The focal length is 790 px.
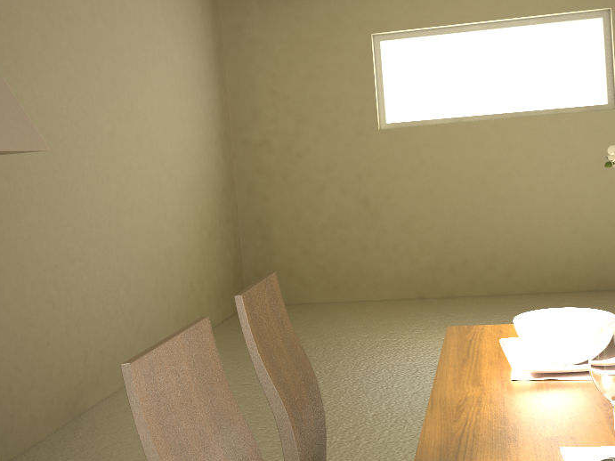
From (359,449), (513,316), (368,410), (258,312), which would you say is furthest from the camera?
(513,316)

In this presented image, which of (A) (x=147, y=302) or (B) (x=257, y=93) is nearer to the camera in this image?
(A) (x=147, y=302)

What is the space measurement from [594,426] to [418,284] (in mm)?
5609

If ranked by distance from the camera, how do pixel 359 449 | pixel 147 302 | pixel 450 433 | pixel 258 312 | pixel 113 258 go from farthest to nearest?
pixel 147 302 → pixel 113 258 → pixel 359 449 → pixel 258 312 → pixel 450 433

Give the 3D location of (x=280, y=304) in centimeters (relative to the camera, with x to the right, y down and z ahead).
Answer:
(-7, 20, 215)

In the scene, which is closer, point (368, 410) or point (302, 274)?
point (368, 410)

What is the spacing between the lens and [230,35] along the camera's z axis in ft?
23.5

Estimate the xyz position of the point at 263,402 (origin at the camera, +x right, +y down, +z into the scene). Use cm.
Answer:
(-24, 95, 441)

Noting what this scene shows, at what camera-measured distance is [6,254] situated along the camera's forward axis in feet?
12.8

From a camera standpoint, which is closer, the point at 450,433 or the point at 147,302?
the point at 450,433

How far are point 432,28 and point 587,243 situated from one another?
2290mm

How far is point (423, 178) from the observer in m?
6.91

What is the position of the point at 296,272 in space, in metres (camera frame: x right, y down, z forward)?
(-0.10, 0.39, 7.27)

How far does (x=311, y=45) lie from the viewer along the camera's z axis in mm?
7015

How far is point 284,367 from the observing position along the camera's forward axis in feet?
6.46

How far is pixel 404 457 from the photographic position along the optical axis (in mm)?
3433

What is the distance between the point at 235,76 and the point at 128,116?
2117 millimetres

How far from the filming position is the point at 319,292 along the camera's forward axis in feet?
23.7

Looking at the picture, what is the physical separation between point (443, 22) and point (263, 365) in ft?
17.9

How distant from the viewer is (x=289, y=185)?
719 cm

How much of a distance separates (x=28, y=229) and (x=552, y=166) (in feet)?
14.3

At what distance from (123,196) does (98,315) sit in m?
0.82

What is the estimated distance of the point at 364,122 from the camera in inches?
275
